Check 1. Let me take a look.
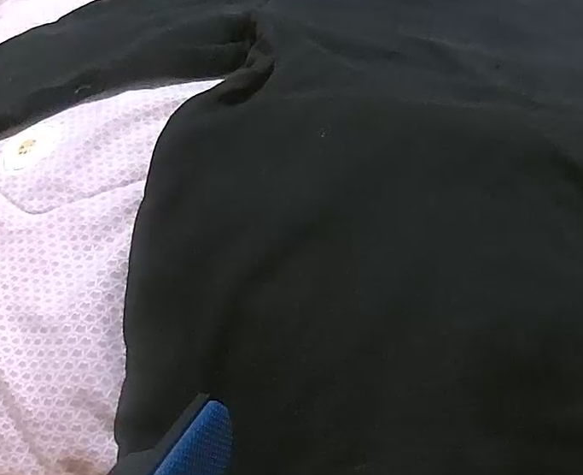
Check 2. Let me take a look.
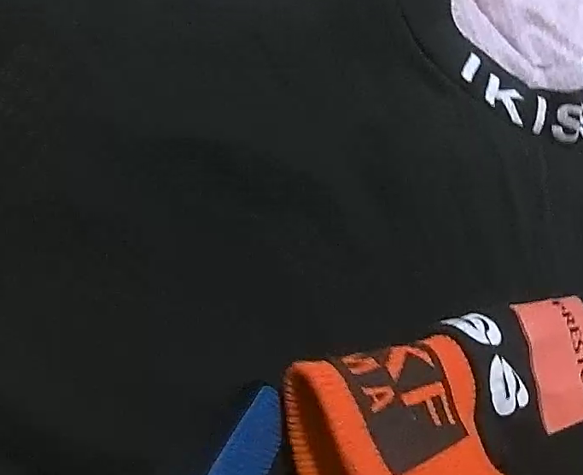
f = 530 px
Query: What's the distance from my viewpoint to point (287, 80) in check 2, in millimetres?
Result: 152 mm.
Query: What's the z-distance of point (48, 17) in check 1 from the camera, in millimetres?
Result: 368 mm.
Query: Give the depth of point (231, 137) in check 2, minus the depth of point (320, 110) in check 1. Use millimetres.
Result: -95 mm.
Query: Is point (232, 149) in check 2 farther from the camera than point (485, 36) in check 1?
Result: No.
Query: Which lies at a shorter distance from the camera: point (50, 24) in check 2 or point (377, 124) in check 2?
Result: Point (50, 24) in check 2.
